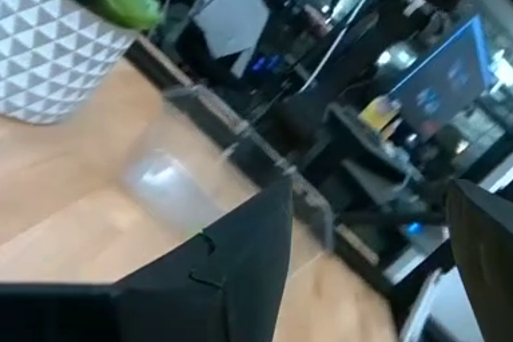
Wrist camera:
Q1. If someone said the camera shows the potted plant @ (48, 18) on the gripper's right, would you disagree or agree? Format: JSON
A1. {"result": "disagree"}

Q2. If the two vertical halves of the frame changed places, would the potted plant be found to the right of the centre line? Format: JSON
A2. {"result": "yes"}

